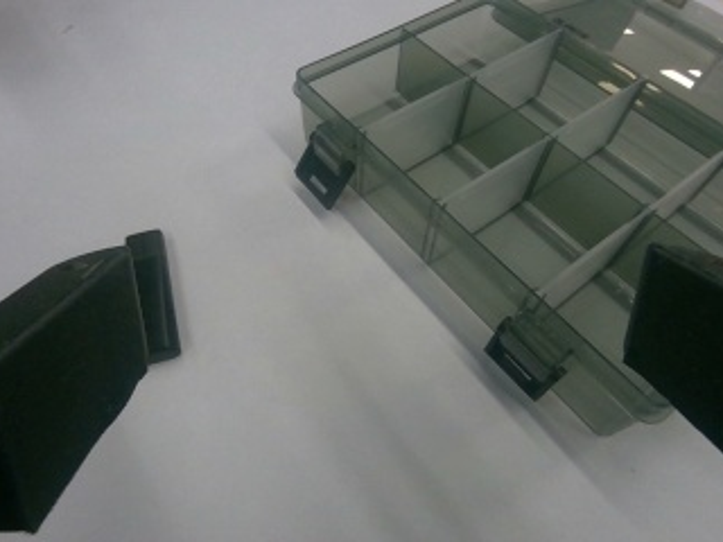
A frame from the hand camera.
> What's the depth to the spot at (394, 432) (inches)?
7.0
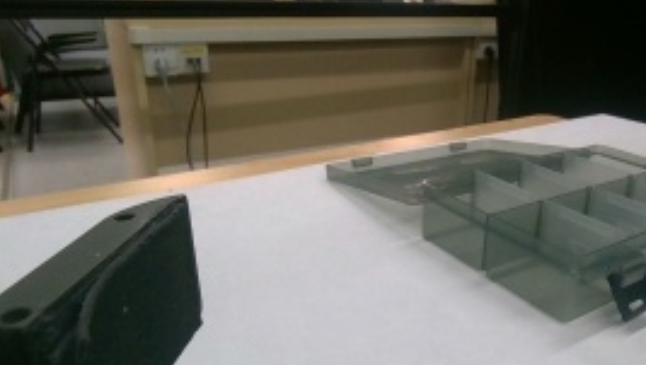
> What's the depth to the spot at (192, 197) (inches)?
17.6
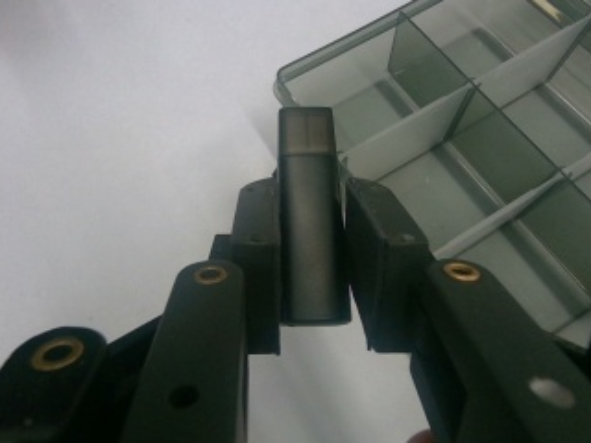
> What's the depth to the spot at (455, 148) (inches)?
7.6
